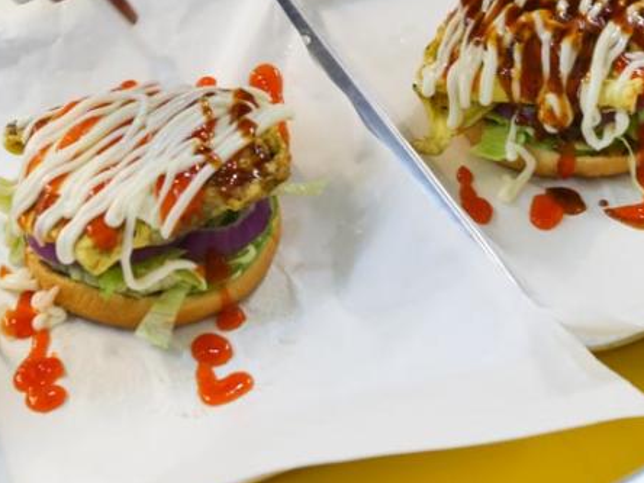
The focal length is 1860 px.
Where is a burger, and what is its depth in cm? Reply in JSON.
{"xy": [150, 200], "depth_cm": 79.5}
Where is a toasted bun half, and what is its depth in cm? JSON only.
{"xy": [141, 305], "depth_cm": 80.0}
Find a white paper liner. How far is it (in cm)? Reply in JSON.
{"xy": [595, 253], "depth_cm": 84.1}
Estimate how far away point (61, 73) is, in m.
0.904
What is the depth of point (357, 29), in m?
0.964
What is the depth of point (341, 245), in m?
0.838
